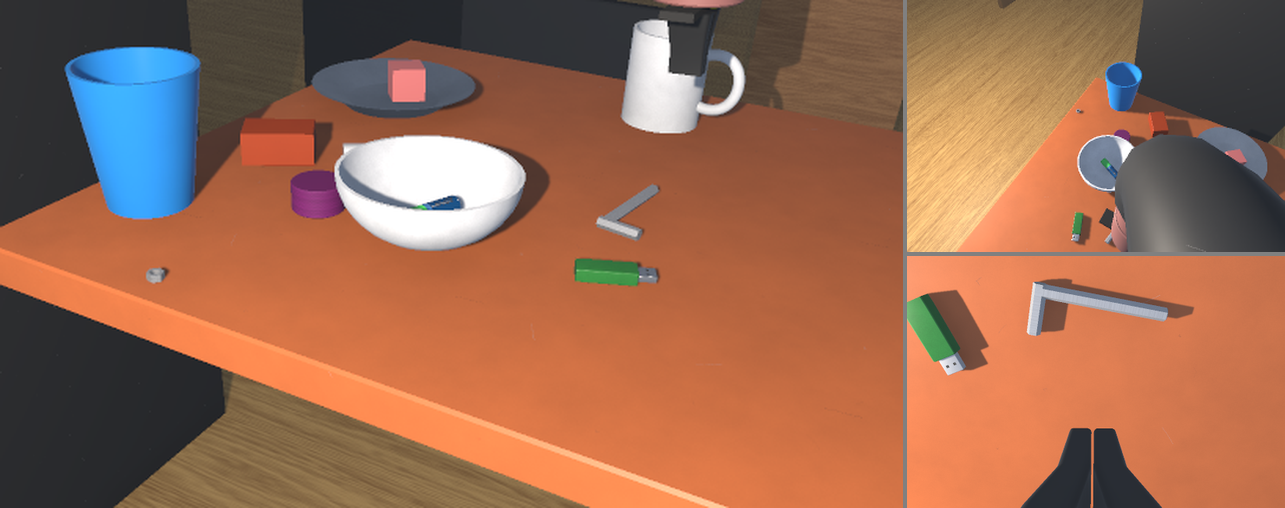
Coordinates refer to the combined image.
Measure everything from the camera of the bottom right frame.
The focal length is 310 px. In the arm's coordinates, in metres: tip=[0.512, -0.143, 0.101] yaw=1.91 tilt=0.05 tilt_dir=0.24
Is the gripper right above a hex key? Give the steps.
Hex key: at (1085, 300)
Spot straight below the gripper: (1094, 339)
Offset right in the image: about -0.005 m
Offset up in the image: about 0.027 m
Image right, in the arm's axes = (cos(yaw), sin(yaw)) = (cos(1.91), sin(1.91)) = (-0.333, 0.943)
Image up, in the arm's axes = (-sin(yaw), cos(yaw)) = (-0.943, -0.333)
Move = offset right * image right + offset up * image up = -0.005 * (-0.333, 0.943) + 0.027 * (-0.943, -0.333) = (-0.024, -0.014) m
Goal = tip + move = (0.512, -0.143) + (-0.024, -0.014) = (0.488, -0.157) m
Length of the move = sqrt((-0.024)^2 + (-0.014)^2) = 0.028 m
Lined up (within 0.02 m)? 0.028 >= 0.02, so no
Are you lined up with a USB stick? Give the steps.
USB stick: at (933, 332)
Spot straight below the gripper: (1094, 339)
Offset right in the image: about -0.099 m
Offset up in the image: about 0.006 m
Image right, in the arm's axes = (cos(yaw), sin(yaw)) = (cos(1.91), sin(1.91)) = (-0.333, 0.943)
Image up, in the arm's axes = (-sin(yaw), cos(yaw)) = (-0.943, -0.333)
Move = offset right * image right + offset up * image up = -0.099 * (-0.333, 0.943) + 0.006 * (-0.943, -0.333) = (0.027, -0.095) m
Goal = tip + move = (0.512, -0.143) + (0.027, -0.095) = (0.539, -0.238) m
Length of the move = sqrt(0.027^2 + (-0.095)^2) = 0.099 m
Lined up (within 0.02 m)? 0.099 >= 0.02, so no
